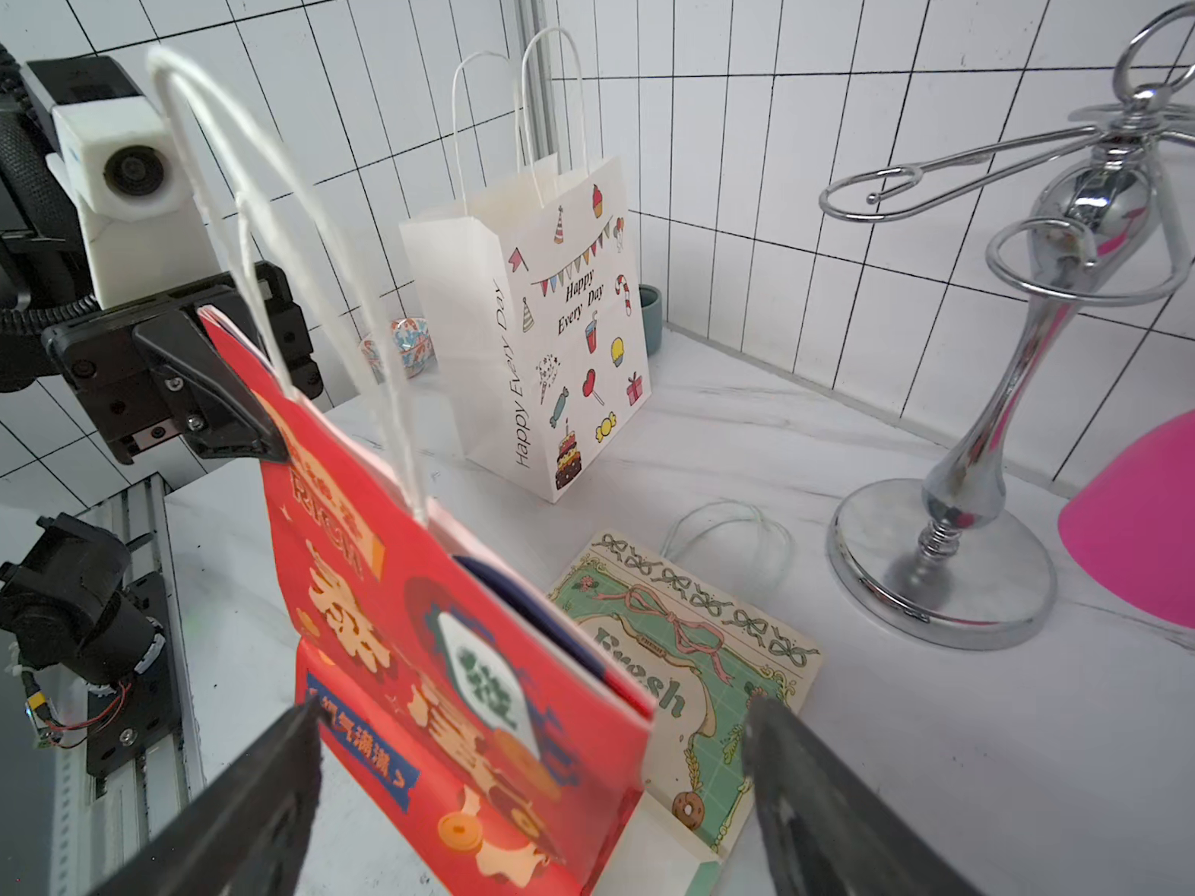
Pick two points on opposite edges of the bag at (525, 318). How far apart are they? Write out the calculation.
True size ~ 22.8 cm
Edge pixels: (434, 345), (637, 287)
Apparent size = sqrt((637 - 434)**2 + (345 - 287)**2) = 211 px
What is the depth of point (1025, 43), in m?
0.37
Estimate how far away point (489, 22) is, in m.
0.71
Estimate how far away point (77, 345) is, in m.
0.20
